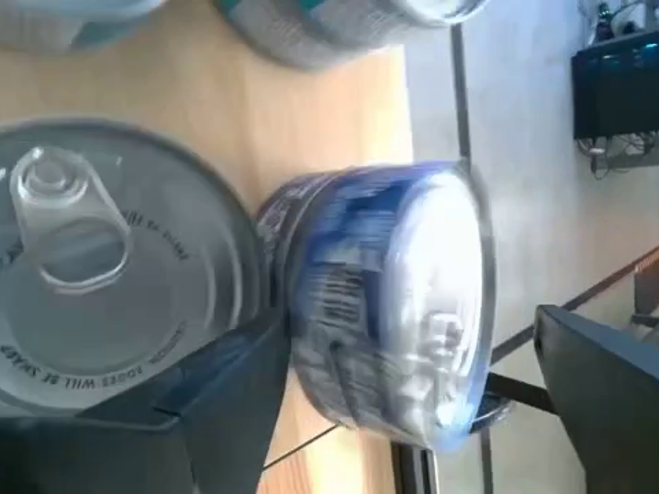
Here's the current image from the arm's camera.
If I put my fingers on the left side of the blue-labelled can at (382,316), from the camera's view, are they between the blue-labelled can at (382,316) and the silver-lidded can at (66,275)?
A: no
B: yes
Answer:
B
Sorting the blue-labelled can at (382,316) and the silver-lidded can at (66,275) by pixel x in descending order, which comes first, the blue-labelled can at (382,316) or the silver-lidded can at (66,275)?
A: the blue-labelled can
B: the silver-lidded can
Answer:
A
